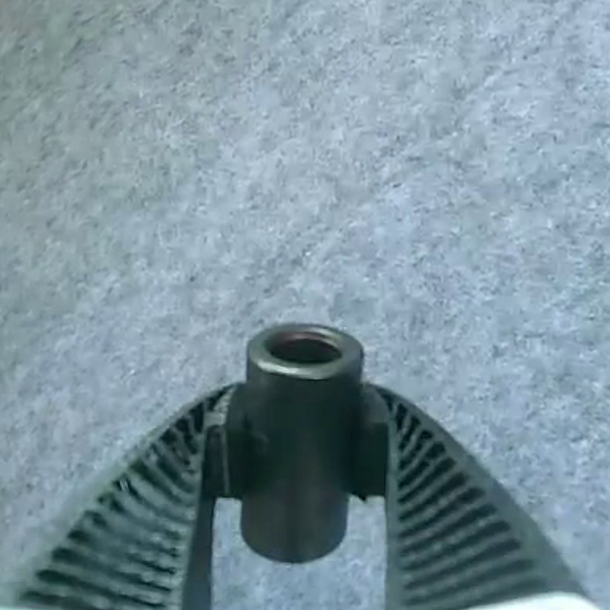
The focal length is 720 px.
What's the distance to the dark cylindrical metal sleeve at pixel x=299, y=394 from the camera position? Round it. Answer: 11 cm
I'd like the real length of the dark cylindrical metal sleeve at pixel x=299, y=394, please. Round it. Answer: 4 cm
